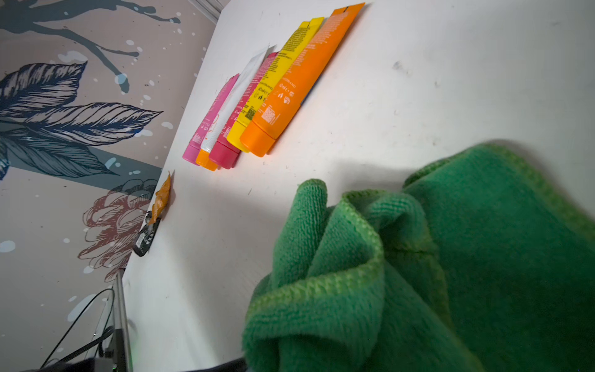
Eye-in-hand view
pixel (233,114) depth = 23.0 cm
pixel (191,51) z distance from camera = 59.7 cm
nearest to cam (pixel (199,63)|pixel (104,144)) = Pixel (104,144)
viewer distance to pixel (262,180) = 18.0 cm
